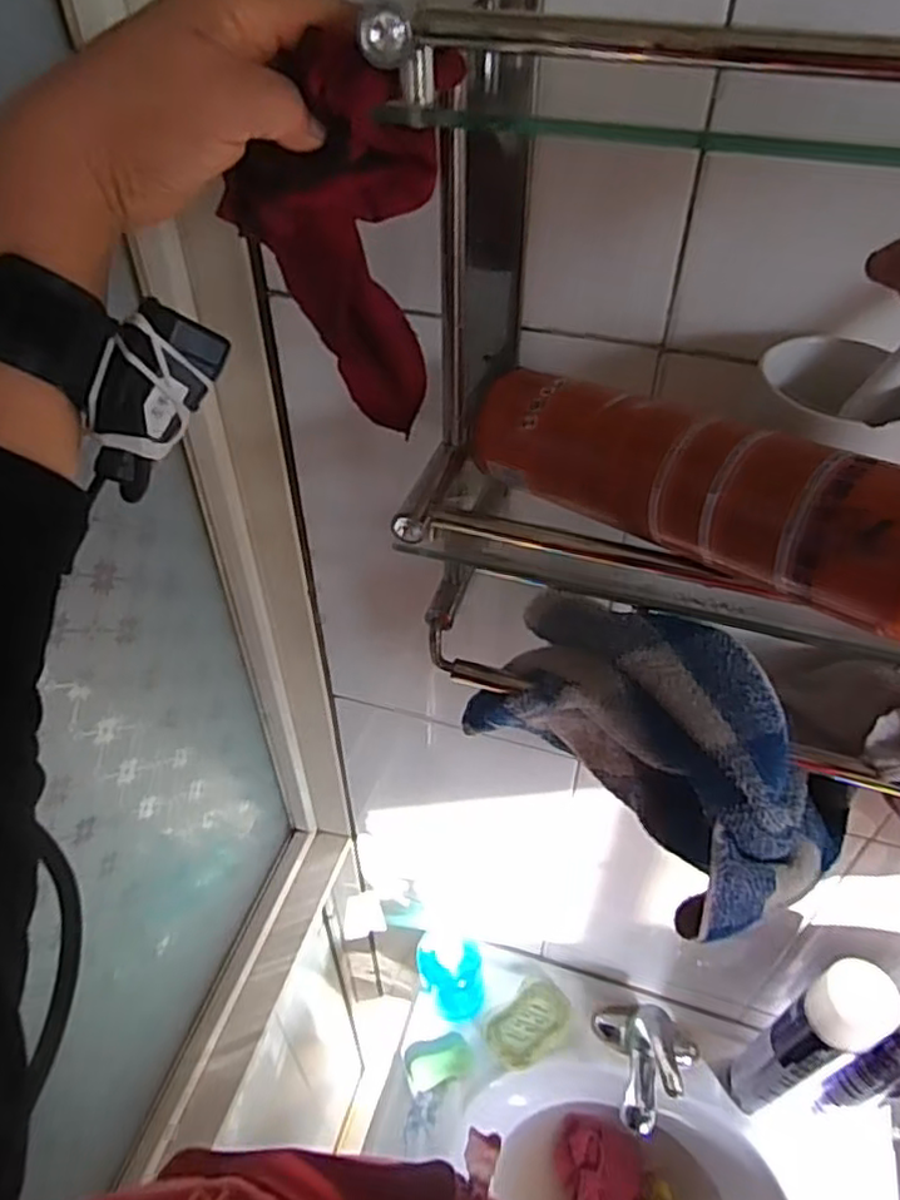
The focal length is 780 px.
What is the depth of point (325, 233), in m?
0.320
